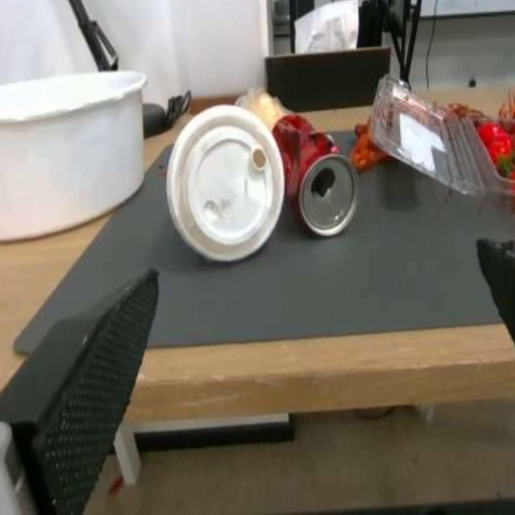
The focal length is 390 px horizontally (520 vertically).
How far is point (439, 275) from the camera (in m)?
0.27
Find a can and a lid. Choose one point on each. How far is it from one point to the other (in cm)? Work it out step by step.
Can: pixel (321, 178), depth ≈ 31.9 cm
Lid: pixel (226, 167), depth ≈ 28.3 cm
Difference in the image plane ≈ 7.4 cm
Depth difference = 31.9 - 28.3 = 3.6 cm
Straight-line distance = √(difference in the image plane² + depth difference²) = √(7.4² + 3.6²) = 8.2 cm
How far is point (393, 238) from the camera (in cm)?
31.8
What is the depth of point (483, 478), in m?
1.02
